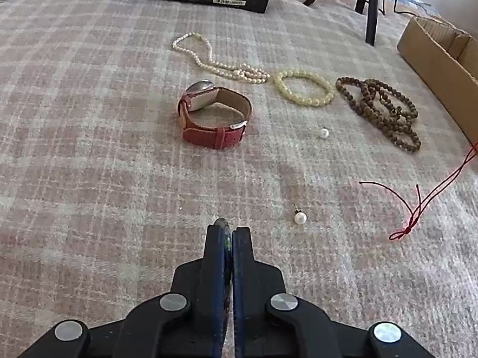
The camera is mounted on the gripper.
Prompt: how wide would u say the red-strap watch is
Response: 2.3 in

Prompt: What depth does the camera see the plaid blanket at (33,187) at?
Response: 8.2 in

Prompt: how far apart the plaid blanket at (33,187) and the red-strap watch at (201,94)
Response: 6.0 in

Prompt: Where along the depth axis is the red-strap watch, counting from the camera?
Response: 10.8 in

